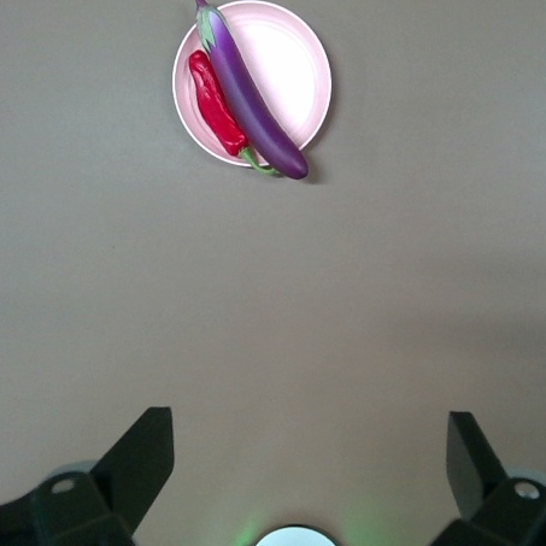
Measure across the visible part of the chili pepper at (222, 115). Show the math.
Real size: about 15.3 cm
Edge pixels: (189, 59), (253, 167)
Apparent size = sqrt((253 - 189)^2 + (167 - 59)^2) = 126 px
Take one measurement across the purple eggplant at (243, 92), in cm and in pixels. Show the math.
Real size: about 22.2 cm
Edge pixels: (196, 10), (292, 177)
Apparent size = sqrt((292 - 196)^2 + (177 - 10)^2) = 193 px
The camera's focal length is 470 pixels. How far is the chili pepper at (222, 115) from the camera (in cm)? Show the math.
Depth = focal length * real size / apparent size = 470 * 15.3 / 126 = 57.1 cm
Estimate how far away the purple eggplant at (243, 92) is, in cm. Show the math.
Depth = focal length * real size / apparent size = 470 * 22.2 / 193 = 54.1 cm
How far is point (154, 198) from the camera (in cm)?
62.5
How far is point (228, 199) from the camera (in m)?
0.623
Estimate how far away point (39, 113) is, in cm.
61.1
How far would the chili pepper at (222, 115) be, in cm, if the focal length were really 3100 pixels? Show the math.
Depth = focal length * real size / apparent size = 3100 * 15.3 / 126 = 376.4 cm
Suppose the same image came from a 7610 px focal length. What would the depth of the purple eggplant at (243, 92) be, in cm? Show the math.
Depth = focal length * real size / apparent size = 7610 * 22.2 / 193 = 875.3 cm
